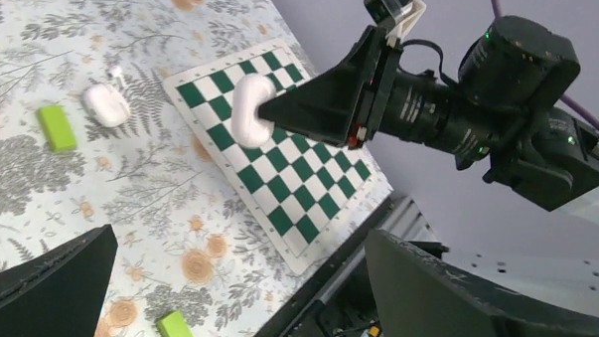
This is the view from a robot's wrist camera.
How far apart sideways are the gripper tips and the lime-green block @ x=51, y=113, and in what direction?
Left: 0.207 m.
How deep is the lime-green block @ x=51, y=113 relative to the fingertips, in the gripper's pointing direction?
0.270 m.
